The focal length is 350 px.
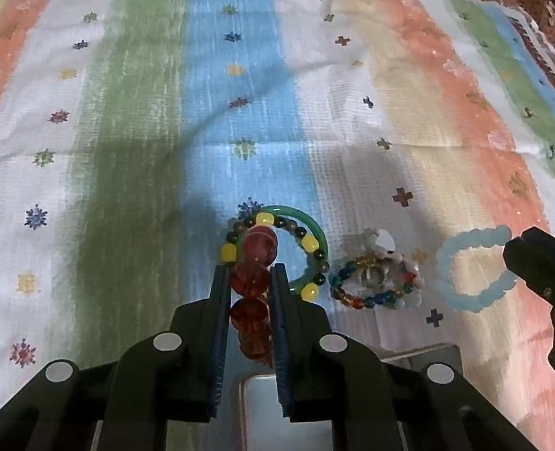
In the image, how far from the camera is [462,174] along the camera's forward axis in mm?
344

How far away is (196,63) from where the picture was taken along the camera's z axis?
1.139 ft

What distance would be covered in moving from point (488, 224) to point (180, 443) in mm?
346

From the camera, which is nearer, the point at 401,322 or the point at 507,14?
the point at 401,322

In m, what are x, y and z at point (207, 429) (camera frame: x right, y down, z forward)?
(-0.045, 0.142, 0.210)

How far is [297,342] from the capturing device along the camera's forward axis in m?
0.08

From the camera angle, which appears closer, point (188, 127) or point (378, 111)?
point (188, 127)

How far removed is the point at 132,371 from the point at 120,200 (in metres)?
0.23

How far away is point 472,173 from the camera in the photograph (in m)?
0.35

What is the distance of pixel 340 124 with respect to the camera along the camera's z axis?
0.34 m

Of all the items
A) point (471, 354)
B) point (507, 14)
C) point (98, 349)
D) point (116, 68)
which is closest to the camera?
point (98, 349)

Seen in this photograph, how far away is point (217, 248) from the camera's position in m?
0.27

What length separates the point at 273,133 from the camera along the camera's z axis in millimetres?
319

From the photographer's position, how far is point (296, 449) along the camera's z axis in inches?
8.38

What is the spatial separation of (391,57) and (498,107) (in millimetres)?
184

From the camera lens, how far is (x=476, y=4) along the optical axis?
56.7cm

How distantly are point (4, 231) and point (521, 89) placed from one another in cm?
73.5

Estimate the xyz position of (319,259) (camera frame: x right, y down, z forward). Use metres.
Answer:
(0.032, 0.026, 0.269)

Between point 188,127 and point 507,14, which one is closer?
point 188,127

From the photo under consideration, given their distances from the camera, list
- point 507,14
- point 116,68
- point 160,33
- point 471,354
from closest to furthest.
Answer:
point 471,354 → point 116,68 → point 160,33 → point 507,14

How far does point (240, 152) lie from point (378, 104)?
16.8 cm

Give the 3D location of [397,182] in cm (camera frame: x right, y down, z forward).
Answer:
(11.5, -3.9, 32.1)

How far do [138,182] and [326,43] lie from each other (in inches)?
11.34
